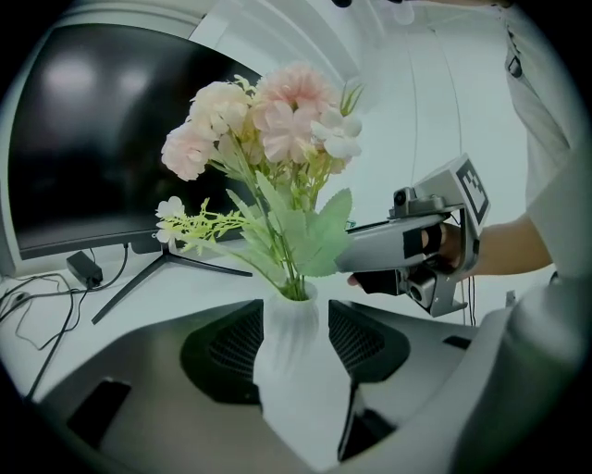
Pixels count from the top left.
The point at 196,284 closer than the point at 388,189? Answer yes or no.
Answer:
Yes
The point at 399,246 closer than the point at 376,172? Answer yes or no.
Answer:
Yes
The point at 320,299 closer than the point at 417,268? Answer yes or no.
Answer:
No
what depth is the point at 370,165 at
In inches, please.
Answer:
33
I need the actual distance from the point at 370,165 to the point at 196,284, not the on-screen one. In inches, please.
Answer:
43
how far the point at 417,268 from the point at 320,299
In inches, please.
Answer:
8
